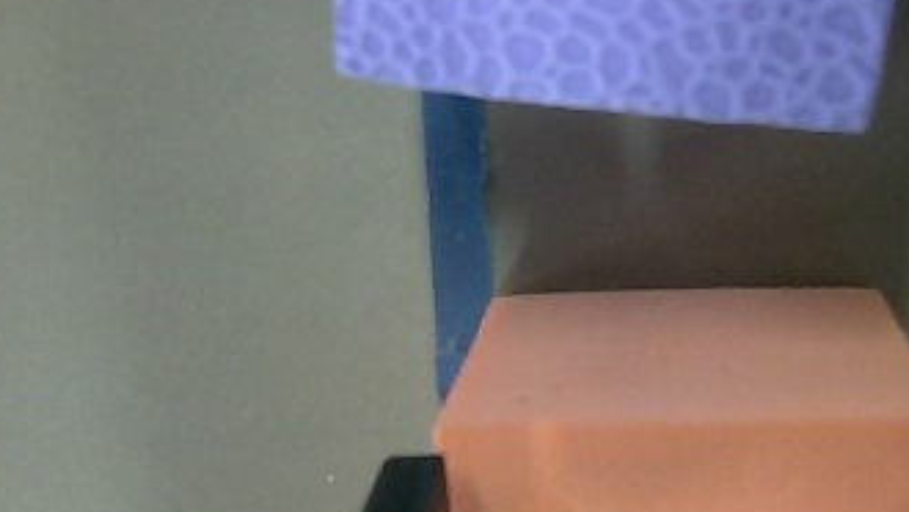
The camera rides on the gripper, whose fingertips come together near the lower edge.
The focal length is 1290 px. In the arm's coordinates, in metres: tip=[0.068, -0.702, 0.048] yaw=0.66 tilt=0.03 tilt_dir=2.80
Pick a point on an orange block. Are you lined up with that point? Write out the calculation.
Orange block: at (698, 477)
Where the gripper would land: (738, 510)
Gap right in the picture ≈ -0.004 m
Gap up in the picture ≈ 0.007 m
Picture right, in the arm's axes = (cos(yaw), sin(yaw)) = (cos(0.66), sin(0.66)) = (0.790, 0.613)
Picture up, in the arm's axes = (-sin(yaw), cos(yaw)) = (-0.613, 0.790)
Move = gap right * picture right + gap up * picture up = -0.004 * (0.790, 0.613) + 0.007 * (-0.613, 0.790) = (-0.007, 0.003) m
New position = tip + move = (0.068, -0.702) + (-0.007, 0.003) = (0.061, -0.699) m
Distance to move = sqrt((-0.007)^2 + 0.003^2) = 0.008 m
Lined up (within 0.02 m)? 0.008 < 0.02, so yes
